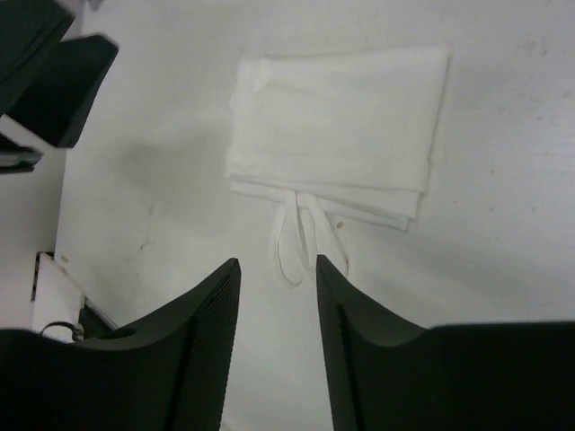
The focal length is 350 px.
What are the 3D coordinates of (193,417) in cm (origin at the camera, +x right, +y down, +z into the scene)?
(-2.6, 5.4, 9.6)

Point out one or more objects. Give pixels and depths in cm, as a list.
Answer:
- folded camisole [341, 126]: 24.9 cm

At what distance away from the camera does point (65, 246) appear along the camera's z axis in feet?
1.85

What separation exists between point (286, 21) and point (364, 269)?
20.6 centimetres

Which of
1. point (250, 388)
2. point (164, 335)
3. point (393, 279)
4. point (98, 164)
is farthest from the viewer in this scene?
point (98, 164)

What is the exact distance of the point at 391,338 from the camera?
6.8 cm

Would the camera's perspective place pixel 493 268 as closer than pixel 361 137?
Yes

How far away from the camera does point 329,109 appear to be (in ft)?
0.84

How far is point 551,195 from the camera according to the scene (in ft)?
0.57

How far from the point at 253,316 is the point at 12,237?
546mm

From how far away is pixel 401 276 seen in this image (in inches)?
8.67

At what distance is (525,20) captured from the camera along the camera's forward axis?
18.1cm

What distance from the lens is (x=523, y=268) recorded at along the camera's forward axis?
180 millimetres

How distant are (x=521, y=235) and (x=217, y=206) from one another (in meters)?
0.24

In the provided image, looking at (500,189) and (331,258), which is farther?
(331,258)

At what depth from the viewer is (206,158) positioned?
1.128 feet

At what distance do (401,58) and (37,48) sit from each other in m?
0.20

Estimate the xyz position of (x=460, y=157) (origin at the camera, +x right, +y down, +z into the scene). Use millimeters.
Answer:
(97, -35, 200)
